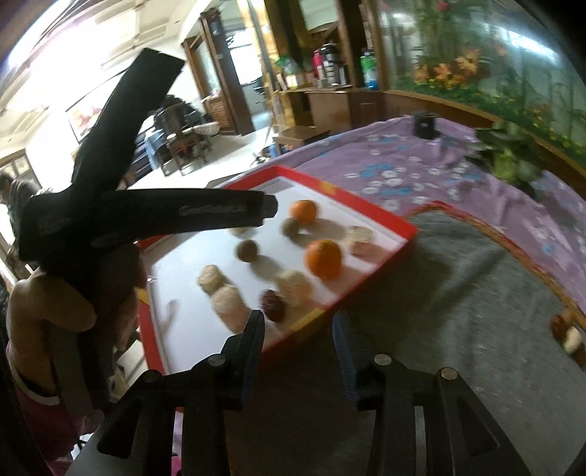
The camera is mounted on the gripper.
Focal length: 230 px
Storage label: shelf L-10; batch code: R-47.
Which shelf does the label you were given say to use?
Shelf L-10.

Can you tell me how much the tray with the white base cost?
I can't tell its price from the photo.

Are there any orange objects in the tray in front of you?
Yes, there are.

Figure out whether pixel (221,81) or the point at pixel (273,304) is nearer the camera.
The point at pixel (273,304).

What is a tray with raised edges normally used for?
It is normally used for holding or carrying items so they don't roll or slide off.

